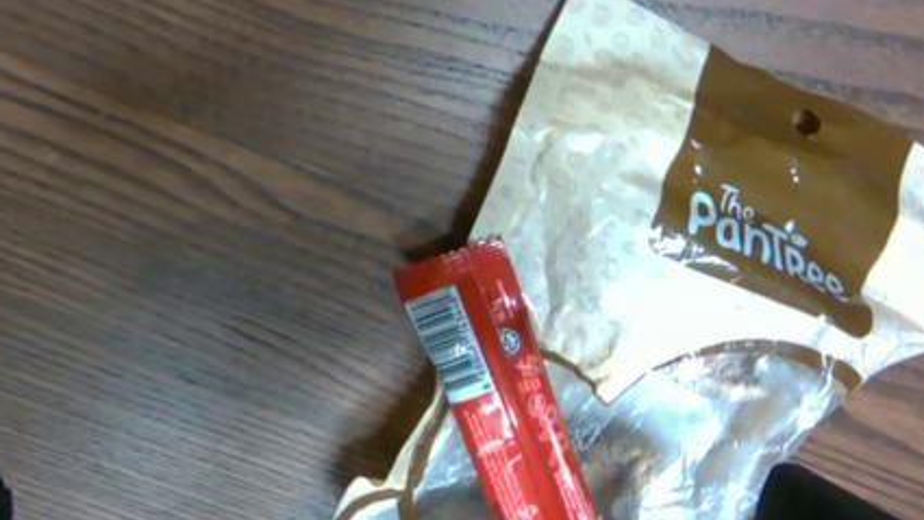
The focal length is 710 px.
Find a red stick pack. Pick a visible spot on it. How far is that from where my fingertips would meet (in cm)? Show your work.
Where the fingertips would meet: at (361, 504), depth ≈ 9.5 cm
Red stick pack: at (459, 288), depth ≈ 20.2 cm
Forward = object depth − fingertip depth = 20.2 − 9.5 = 10.7 cm
Right of the fingertips ≈ 2.7 cm
Down from the fingertips ≈ -2.4 cm
Total distance = √(forward² + right² + down²) = √(10.7² + 2.7² + (-2.4)²) = 11.3 cm
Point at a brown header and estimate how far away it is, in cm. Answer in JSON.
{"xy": [783, 179], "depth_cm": 19.4}
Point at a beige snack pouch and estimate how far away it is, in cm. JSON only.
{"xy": [748, 242], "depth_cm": 19.2}
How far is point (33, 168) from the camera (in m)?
0.210
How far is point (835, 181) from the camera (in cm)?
19.7
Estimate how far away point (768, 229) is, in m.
0.193
